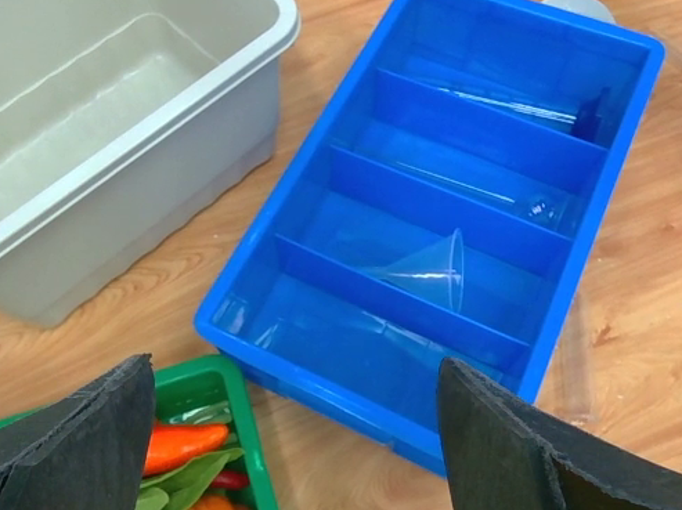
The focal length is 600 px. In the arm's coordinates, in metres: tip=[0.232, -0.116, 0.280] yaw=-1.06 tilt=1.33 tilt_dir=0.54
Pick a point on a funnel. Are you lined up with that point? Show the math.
Funnel: at (425, 274)
Spot straight below the gripper: (328, 497)
Gap right in the image ≈ 0.069 m
Gap up in the image ≈ 0.142 m
Image right, in the arm's axes = (cos(yaw), sin(yaw)) = (cos(-1.06), sin(-1.06)) = (0.489, -0.872)
Image up, in the arm's axes = (-sin(yaw), cos(yaw)) = (0.872, 0.489)
Move = gap right × image right + gap up × image up = 0.069 × (0.489, -0.872) + 0.142 × (0.872, 0.489) = (0.158, 0.009) m
Target = tip + move = (0.232, -0.116) + (0.158, 0.009) = (0.390, -0.107) m
Distance to move = √(0.158² + 0.009²) = 0.158 m
Lined up (within 0.02 m)? 0.158 ≥ 0.02, so no
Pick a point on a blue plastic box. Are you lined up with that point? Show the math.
Blue plastic box: at (473, 131)
Spot straight below the gripper: (328, 497)
Gap right in the image ≈ 0.117 m
Gap up in the image ≈ 0.269 m
Image right, in the arm's axes = (cos(yaw), sin(yaw)) = (cos(-1.06), sin(-1.06)) = (0.489, -0.872)
Image up, in the arm's axes = (-sin(yaw), cos(yaw)) = (0.872, 0.489)
Move = gap right × image right + gap up × image up = 0.117 × (0.489, -0.872) + 0.269 × (0.872, 0.489) = (0.292, 0.030) m
Target = tip + move = (0.232, -0.116) + (0.292, 0.030) = (0.524, -0.086) m
Distance to move = √(0.292² + 0.030²) = 0.294 m
Lined up (within 0.02 m)? 0.294 ≥ 0.02, so no
